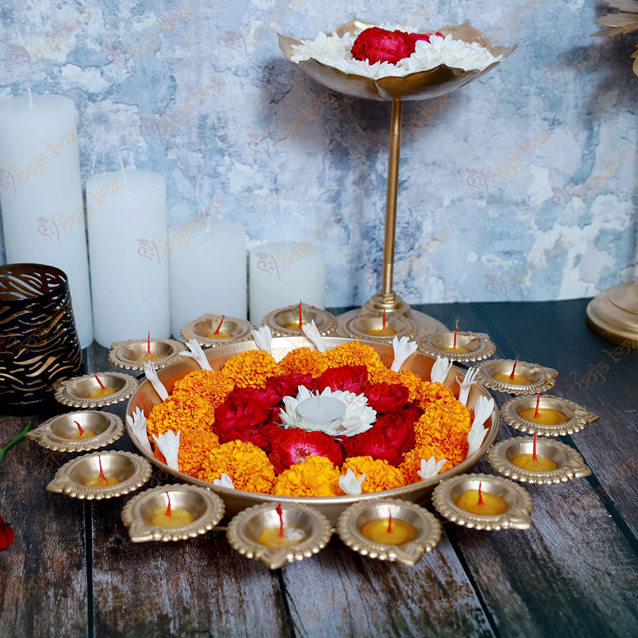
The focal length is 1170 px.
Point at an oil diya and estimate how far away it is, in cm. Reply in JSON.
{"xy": [279, 532], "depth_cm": 74.7}
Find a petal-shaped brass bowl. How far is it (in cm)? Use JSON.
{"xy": [404, 83], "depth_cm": 103.0}
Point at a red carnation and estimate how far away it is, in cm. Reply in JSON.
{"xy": [302, 448], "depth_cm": 82.0}
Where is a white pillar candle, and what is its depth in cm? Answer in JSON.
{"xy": [128, 254], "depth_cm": 114.4}
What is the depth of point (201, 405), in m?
0.875
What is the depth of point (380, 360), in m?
0.954
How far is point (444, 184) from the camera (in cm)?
126.9
